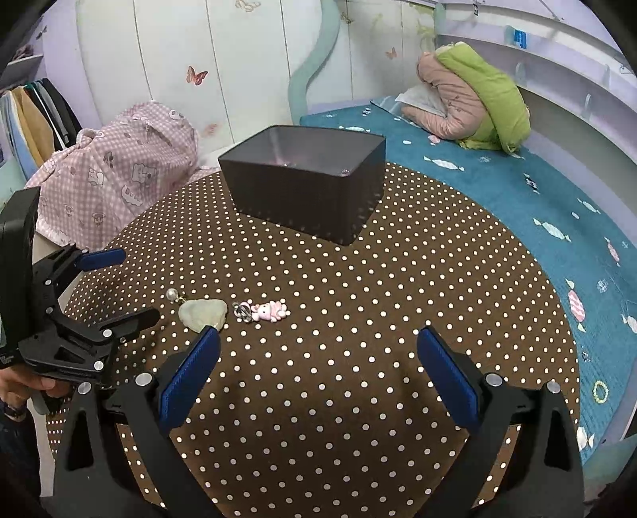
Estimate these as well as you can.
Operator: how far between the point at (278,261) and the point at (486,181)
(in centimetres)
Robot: 91.2 centimetres
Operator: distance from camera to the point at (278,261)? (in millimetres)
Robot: 209 millimetres
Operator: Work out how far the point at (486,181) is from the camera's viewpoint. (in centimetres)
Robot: 74.3 centimetres
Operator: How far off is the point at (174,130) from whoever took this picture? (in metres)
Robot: 0.861 metres
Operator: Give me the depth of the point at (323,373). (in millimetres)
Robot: 143 millimetres
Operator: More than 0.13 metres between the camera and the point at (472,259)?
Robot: yes
